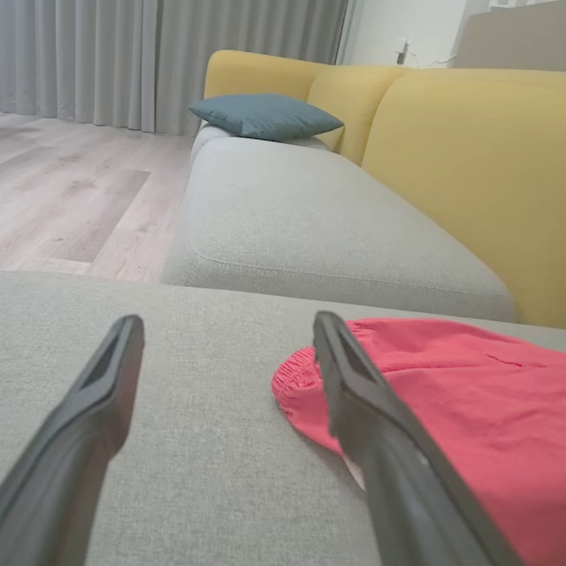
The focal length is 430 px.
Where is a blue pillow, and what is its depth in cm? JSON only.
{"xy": [265, 116], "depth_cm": 163.6}
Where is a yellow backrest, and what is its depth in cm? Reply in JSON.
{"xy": [544, 174], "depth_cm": 70.5}
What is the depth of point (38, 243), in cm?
137.9
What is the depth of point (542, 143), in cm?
71.8
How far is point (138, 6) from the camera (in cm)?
320.2
